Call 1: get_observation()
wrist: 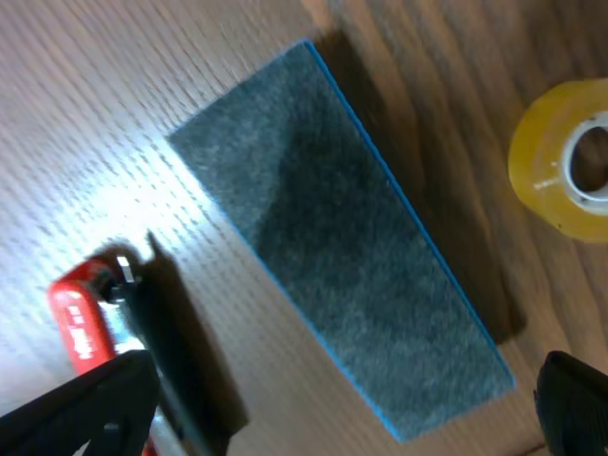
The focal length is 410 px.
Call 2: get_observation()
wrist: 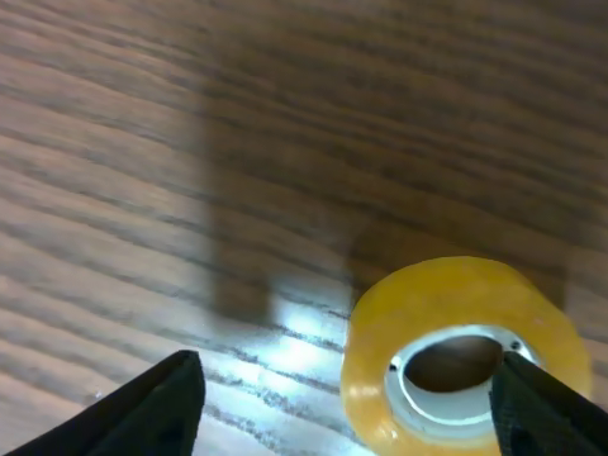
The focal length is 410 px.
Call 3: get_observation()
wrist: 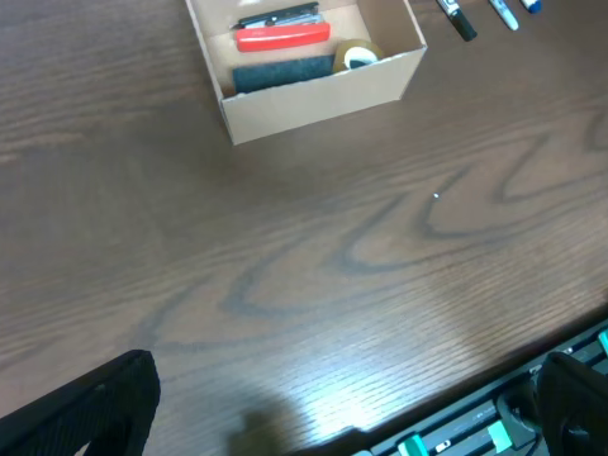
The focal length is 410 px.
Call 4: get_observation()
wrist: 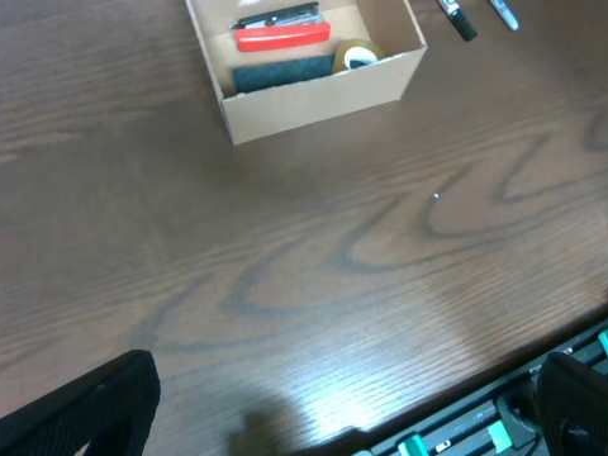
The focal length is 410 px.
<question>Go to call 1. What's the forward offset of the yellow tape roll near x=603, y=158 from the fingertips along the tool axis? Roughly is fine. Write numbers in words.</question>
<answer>eight centimetres</answer>
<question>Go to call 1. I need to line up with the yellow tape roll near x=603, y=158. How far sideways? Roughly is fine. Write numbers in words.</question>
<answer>ten centimetres to the right</answer>
